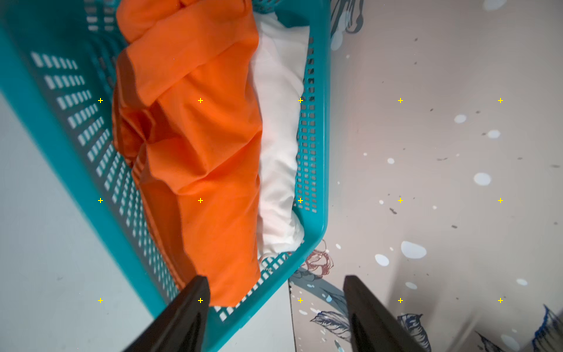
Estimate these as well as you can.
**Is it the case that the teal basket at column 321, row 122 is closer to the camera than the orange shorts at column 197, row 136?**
nope

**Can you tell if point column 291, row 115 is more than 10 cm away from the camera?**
yep

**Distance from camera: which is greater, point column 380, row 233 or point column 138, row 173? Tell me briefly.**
Point column 380, row 233 sits farther back.

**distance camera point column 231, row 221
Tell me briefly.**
Around 21.9 cm.

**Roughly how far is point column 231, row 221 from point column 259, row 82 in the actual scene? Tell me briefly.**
I'd say 14.6 cm.

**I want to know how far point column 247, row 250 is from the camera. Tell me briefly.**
23.7 cm, roughly.

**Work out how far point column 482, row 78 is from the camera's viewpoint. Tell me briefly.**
Somewhere near 17.5 cm.

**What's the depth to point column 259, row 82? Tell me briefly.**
21.6 cm from the camera.

